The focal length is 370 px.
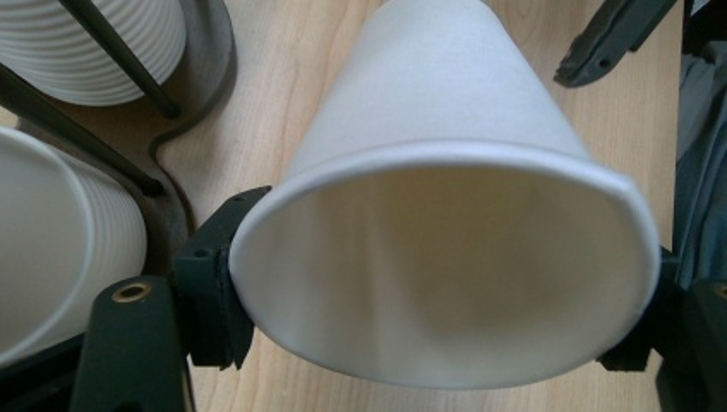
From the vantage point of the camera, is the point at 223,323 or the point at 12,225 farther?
the point at 12,225

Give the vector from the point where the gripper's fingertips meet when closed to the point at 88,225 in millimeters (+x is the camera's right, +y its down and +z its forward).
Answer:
(-97, 4, 5)

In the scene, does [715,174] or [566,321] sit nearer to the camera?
[566,321]

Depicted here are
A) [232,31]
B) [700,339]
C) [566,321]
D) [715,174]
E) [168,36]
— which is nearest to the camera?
[700,339]

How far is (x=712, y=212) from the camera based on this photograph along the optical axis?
231mm

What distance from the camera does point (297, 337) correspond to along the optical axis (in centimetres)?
8.1

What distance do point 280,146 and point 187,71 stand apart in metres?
0.056

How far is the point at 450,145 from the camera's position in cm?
4.4

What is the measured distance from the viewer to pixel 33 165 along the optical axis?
10.5 centimetres

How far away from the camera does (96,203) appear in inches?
4.90

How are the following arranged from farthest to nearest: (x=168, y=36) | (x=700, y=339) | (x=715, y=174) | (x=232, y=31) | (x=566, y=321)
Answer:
1. (x=715, y=174)
2. (x=232, y=31)
3. (x=168, y=36)
4. (x=566, y=321)
5. (x=700, y=339)

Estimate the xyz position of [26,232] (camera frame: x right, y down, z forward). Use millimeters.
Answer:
(-87, 7, 95)

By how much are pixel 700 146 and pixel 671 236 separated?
74mm

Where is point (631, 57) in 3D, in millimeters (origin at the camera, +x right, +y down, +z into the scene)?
(185, -102, 254)

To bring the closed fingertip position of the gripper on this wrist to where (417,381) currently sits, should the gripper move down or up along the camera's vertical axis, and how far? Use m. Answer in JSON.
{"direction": "down", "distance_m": 0.040}

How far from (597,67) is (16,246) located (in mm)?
173

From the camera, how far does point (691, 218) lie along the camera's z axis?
0.238 metres

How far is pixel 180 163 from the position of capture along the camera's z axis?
0.601 feet

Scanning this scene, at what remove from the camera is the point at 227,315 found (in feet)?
0.210

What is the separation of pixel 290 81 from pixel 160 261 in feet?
0.365

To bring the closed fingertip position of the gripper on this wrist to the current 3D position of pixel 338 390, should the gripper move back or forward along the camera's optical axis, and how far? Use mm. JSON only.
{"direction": "forward", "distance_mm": 70}

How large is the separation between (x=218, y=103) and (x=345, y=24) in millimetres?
85

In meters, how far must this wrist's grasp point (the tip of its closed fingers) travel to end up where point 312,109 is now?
0.112

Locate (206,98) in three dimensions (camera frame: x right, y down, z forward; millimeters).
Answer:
(-76, -52, 180)

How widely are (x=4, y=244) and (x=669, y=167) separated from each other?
33.3cm

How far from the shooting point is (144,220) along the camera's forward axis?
0.165m

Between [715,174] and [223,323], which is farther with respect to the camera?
[715,174]
